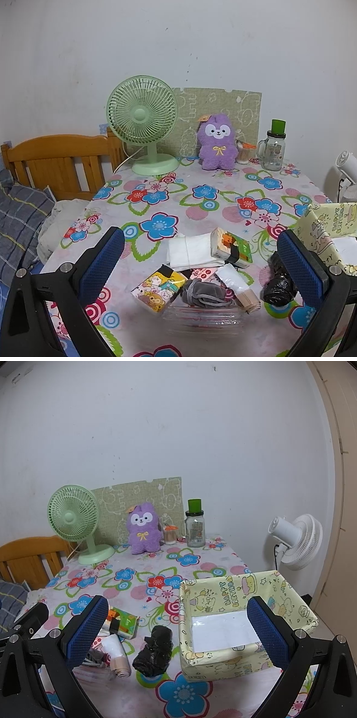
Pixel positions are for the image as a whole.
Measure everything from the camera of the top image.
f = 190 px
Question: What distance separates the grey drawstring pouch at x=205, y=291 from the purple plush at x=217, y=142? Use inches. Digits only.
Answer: 20.2

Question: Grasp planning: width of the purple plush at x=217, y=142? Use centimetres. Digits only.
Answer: 13.5

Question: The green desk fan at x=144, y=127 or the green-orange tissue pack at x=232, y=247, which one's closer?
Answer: green-orange tissue pack

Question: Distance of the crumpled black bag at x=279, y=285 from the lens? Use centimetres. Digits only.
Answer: 22.2

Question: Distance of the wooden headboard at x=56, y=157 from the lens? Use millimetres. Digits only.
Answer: 720

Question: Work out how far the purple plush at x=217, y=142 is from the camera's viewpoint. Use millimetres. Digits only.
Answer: 641

